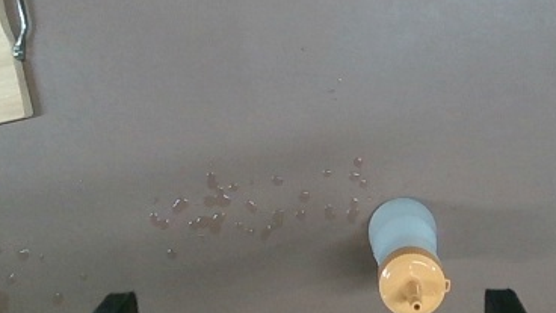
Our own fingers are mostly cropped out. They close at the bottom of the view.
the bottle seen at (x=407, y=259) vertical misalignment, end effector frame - Down: 11 cm.
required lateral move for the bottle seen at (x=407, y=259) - Right.
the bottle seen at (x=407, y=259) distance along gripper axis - 29 cm.
